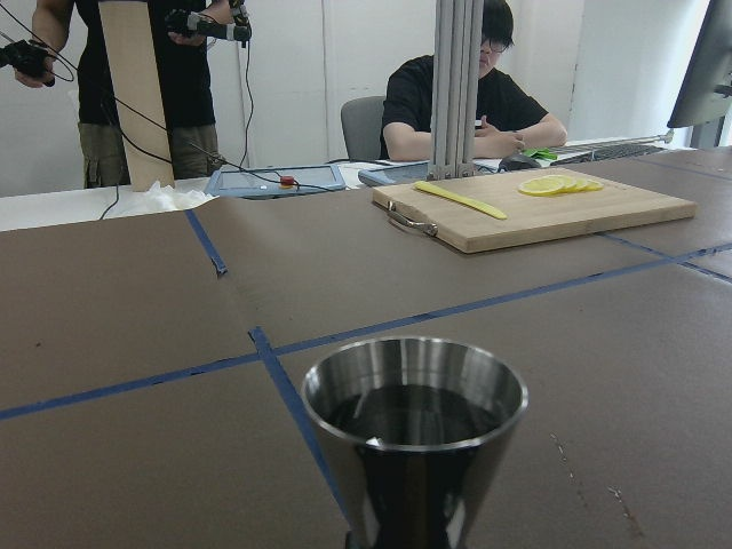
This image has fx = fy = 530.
For this image, determine the depth of the spot at (96,153).
Answer:
about 149.3 cm
What's the camera's distance to the spot at (221,502)?
Answer:
about 24.5 cm
Depth-wise, the spot at (482,486) or the spot at (96,135): which comes first?
Answer:
the spot at (482,486)
Could you estimate how far the spot at (187,22) is from the camera?
Answer:
about 126.0 cm
How far from the camera would you say the spot at (677,253) is?
Answer:
about 53.4 cm
What distance separates the spot at (702,254) from the camera?
Answer:
about 53.0 cm
Kindly provide the distance between the spot at (221,502) and the spot at (187,22).
Answer:
about 129.0 cm
